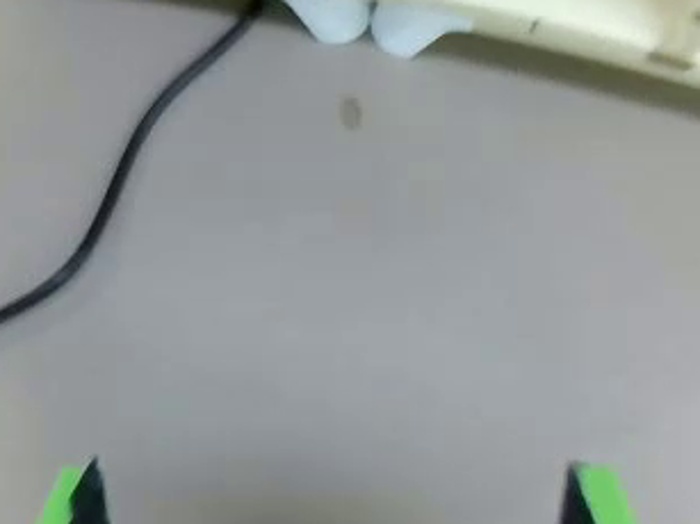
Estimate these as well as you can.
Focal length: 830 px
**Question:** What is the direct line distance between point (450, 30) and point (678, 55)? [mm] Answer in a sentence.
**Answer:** A string stretched from point (450, 30) to point (678, 55) would measure 122 mm.

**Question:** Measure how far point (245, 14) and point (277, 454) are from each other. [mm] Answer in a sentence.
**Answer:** A straight line from point (245, 14) to point (277, 454) would be 221 mm long.

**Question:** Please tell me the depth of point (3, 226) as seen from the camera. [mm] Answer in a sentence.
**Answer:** The distance from the camera to point (3, 226) comes out to 392 mm.

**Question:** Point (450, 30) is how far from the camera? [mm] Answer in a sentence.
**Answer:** The distance from the camera to point (450, 30) is 413 mm.

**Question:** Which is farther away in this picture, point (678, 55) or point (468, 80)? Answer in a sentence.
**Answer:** In terms of distance to the camera, between point (678, 55) and point (468, 80) the larger belongs to point (468, 80).

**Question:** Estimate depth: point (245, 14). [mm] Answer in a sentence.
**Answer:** The range from the camera to point (245, 14) is 411 mm.

